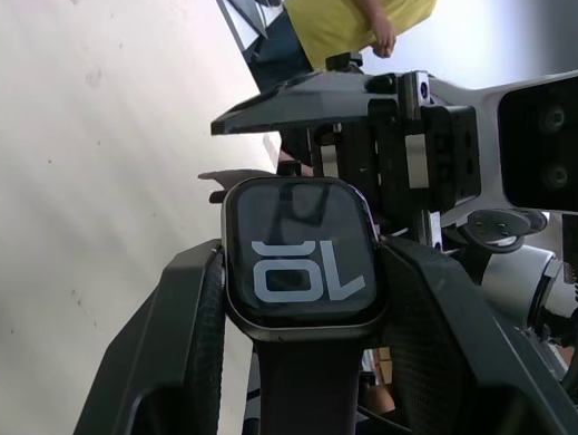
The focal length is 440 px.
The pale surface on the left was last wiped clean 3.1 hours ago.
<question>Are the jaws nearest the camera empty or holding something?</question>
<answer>They are holding something.</answer>
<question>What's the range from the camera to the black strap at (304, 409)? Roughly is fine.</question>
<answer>Seen from the camera, the black strap at (304, 409) lies at a depth of 9cm.</answer>
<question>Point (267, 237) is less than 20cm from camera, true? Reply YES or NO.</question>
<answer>YES</answer>
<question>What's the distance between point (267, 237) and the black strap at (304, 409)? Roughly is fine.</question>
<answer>From point (267, 237) to the black strap at (304, 409) it is 4cm.</answer>
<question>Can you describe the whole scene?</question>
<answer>A smartwatch with a black strap is held between the dark jaws of a gripper, with large digits reading 10 upside down on its face. A pale, speckled surface fills the left side, and another robot arm with a gripper is on the right. A person in a yellow top is partly visible at the top.</answer>
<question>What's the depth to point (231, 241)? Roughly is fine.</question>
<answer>In camera coordinates, point (231, 241) has a depth of 10cm.</answer>
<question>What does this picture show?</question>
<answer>It shows a smartwatch held in a gripper beside a pale surface, with another robot arm nearby and part of a person in the background.</answer>
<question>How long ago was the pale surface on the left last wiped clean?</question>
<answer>It was last wiped clean 3.1 hours ago.</answer>
